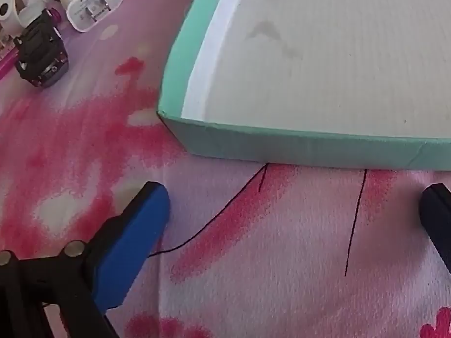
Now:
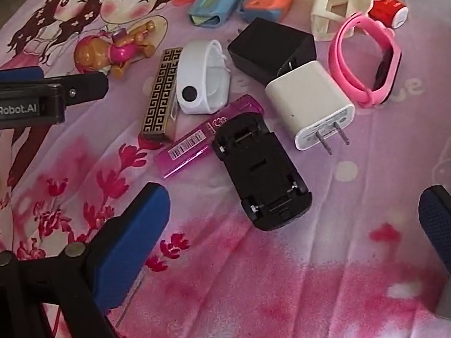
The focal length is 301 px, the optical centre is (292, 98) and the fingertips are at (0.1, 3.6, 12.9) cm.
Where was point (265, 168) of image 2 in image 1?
[35, 36]
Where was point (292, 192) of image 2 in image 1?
[47, 43]
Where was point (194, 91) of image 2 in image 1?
[6, 7]
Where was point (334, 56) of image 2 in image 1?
out of view
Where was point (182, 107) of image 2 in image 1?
[2, 25]
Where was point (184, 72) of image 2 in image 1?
out of view
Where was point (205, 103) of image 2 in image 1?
[15, 16]
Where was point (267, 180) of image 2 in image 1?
[34, 41]
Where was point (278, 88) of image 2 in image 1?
out of view
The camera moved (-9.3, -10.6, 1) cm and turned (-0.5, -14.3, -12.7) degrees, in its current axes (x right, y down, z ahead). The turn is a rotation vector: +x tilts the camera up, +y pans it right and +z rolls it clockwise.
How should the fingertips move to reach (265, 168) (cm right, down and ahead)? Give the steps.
Same point in image 1: (35, 36)
Lens distortion: too large to triangulate
Depth by eye ≈ 15.4 cm
Right of the camera = (x − centre x) × depth ÷ focal length = (265 − 292) × 15.4 ÷ 301 = -1.4 cm
Down from the camera = (y − centre y) × depth ÷ focal length = (168 − 98) × 15.4 ÷ 301 = 3.6 cm
From the fingertips = (right, down, depth) − fingertips = (-1.4, 3.6, 15.4) − (0.1, 3.6, 12.9) = (-1.5, 0.0, 2.5) cm
Between the fingers? no
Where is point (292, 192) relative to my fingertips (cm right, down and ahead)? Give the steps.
Same point in image 1: (47, 43)
Lens distortion: too large to triangulate
Depth by eye ≈ 14.5 cm
Right of the camera ≈ 0.0 cm
Down from the camera ≈ 4.7 cm
From the fingertips = (right, down, depth) − fingertips = (0.0, 4.7, 14.5) − (0.1, 3.6, 12.9) = (-0.1, 1.1, 1.6) cm
Between the fingers? maybe
